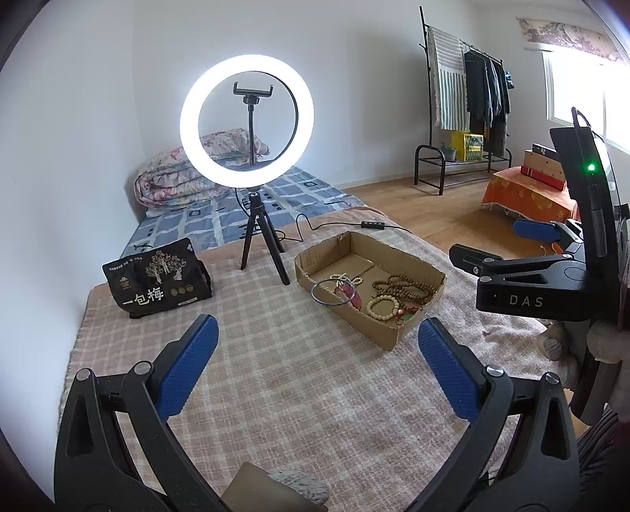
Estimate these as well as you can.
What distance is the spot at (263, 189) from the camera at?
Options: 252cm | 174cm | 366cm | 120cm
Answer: 120cm
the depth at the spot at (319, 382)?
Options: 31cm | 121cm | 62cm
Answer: 31cm
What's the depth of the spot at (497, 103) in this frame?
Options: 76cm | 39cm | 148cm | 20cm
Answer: 148cm
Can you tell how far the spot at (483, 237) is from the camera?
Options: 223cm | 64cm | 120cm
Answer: 120cm
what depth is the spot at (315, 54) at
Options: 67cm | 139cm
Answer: 139cm
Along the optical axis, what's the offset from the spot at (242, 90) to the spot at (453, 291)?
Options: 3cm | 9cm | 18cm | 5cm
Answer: 9cm
